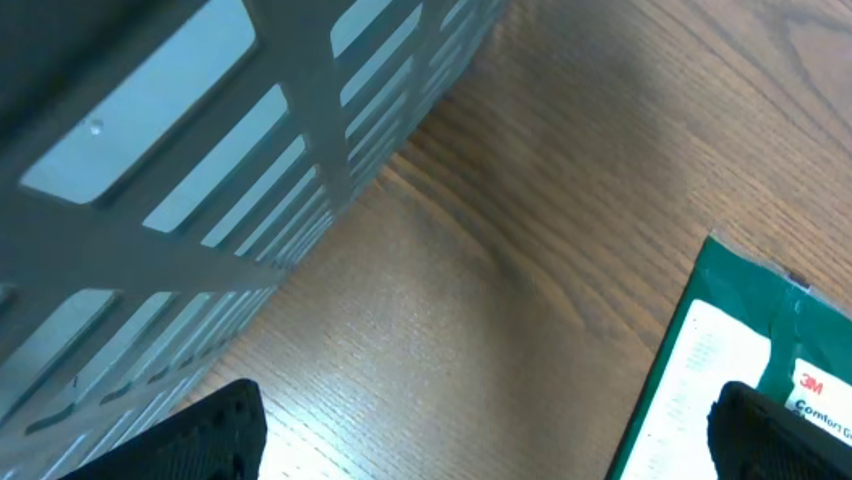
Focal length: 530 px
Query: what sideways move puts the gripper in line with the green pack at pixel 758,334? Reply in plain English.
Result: The horizontal offset in the image from the tool tip to the green pack at pixel 758,334 is 6.3 inches to the right.
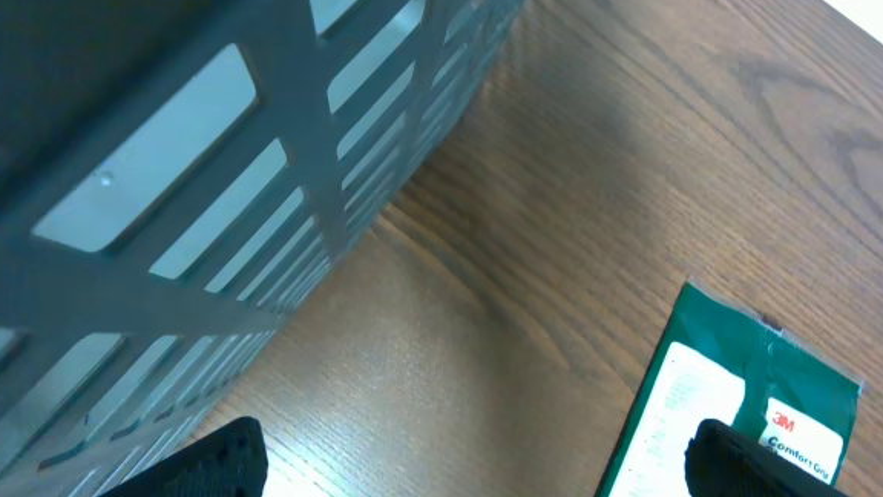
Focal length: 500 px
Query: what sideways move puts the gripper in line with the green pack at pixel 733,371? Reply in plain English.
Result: The horizontal offset in the image from the tool tip to the green pack at pixel 733,371 is 6.3 inches to the right.
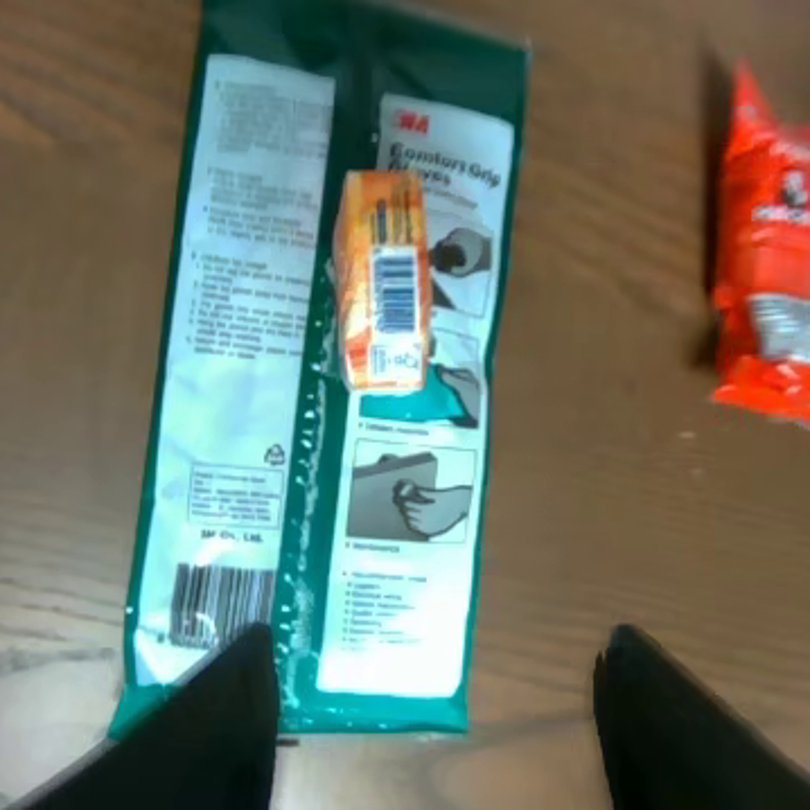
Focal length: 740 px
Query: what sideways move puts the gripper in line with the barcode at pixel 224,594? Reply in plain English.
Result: The horizontal offset in the image from the tool tip to the barcode at pixel 224,594 is 3.0 inches to the left.
